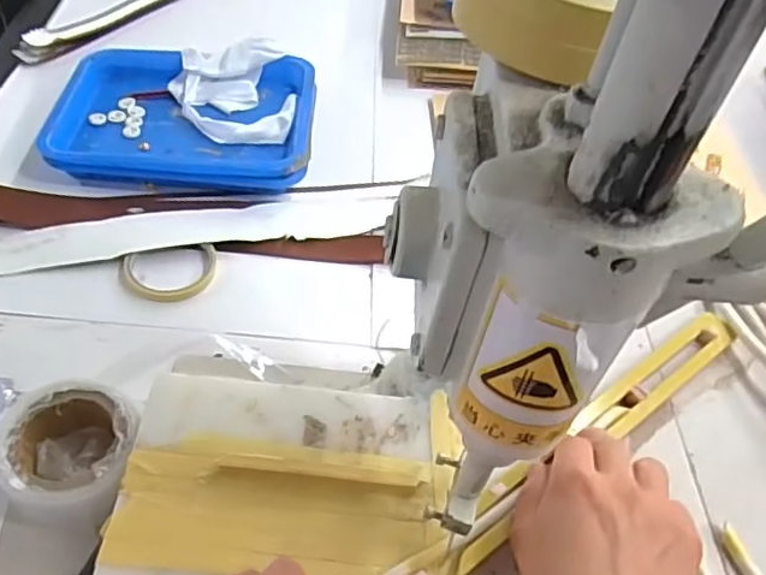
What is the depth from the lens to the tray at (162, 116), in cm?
77.2
